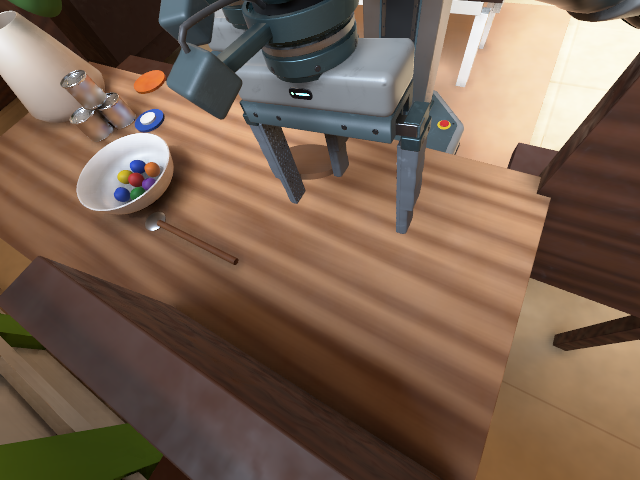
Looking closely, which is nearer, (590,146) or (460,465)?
(460,465)

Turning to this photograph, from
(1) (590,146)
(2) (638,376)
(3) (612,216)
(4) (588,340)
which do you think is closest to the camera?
(1) (590,146)

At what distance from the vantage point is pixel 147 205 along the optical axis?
0.51m

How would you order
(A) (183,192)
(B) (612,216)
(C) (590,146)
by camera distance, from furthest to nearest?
(A) (183,192) → (B) (612,216) → (C) (590,146)

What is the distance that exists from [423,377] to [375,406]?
2.68 inches

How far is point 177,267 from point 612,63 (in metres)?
2.20

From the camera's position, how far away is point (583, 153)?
1.137ft

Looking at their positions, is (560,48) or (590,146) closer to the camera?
(590,146)

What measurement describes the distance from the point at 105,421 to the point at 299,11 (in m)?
1.26

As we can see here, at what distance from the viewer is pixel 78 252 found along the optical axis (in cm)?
52.1

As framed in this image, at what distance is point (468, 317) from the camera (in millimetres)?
368

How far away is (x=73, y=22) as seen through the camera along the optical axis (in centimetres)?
162.5

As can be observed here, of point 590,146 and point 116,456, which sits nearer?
point 590,146

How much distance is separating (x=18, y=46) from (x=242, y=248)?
67.8 cm

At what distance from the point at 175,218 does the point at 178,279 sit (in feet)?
0.41

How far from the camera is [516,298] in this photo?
0.37 meters

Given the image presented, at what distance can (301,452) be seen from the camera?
16.6cm

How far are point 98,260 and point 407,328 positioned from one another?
20.97 inches

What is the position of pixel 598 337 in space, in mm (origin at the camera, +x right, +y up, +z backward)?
(749, -262, -764)

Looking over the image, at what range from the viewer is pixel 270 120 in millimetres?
236

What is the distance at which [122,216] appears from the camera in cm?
54.3

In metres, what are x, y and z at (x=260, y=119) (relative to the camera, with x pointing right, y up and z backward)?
(-0.051, 0.102, -0.241)

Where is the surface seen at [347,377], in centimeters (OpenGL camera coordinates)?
(3.5, -17.4, -36.0)
